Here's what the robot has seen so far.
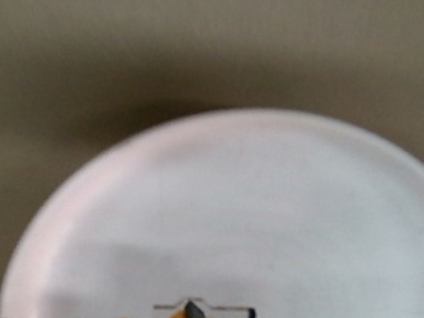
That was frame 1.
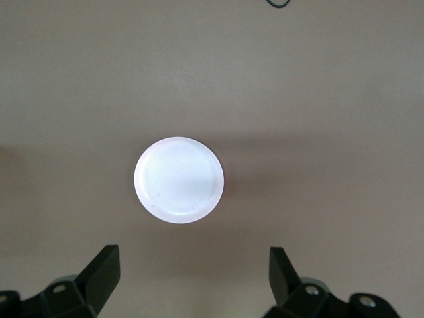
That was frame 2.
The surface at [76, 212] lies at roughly 56.4 centimetres from the camera.
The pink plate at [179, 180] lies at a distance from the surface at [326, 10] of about 44.2 centimetres.
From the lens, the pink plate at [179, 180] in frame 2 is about 54.5 centimetres away.
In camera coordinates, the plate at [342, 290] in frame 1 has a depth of 23.2 centimetres.
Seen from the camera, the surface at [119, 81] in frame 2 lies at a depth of 51.0 centimetres.
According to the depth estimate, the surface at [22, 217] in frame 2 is 56.6 centimetres from the camera.
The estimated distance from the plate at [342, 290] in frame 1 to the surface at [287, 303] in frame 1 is 2.2 centimetres.
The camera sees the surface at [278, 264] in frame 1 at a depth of 22.9 centimetres.
